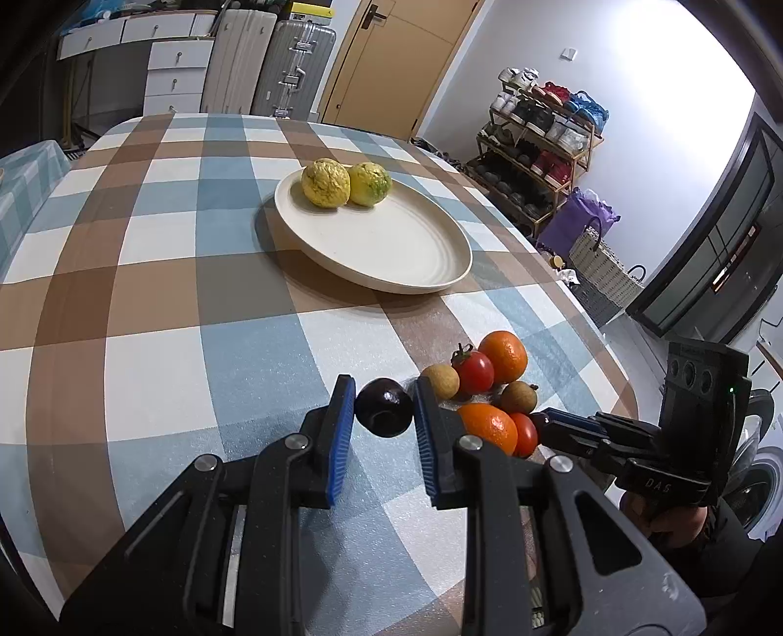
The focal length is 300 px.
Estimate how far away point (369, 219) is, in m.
0.307
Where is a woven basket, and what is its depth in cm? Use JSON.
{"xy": [604, 264], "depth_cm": 91.0}
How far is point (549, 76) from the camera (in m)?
1.353
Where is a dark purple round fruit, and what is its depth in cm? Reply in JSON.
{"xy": [384, 411], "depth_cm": 11.8}
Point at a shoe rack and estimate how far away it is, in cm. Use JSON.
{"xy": [533, 146], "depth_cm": 144.6}
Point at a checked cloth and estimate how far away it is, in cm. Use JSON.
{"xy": [162, 371], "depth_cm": 13.1}
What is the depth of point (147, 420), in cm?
11.0
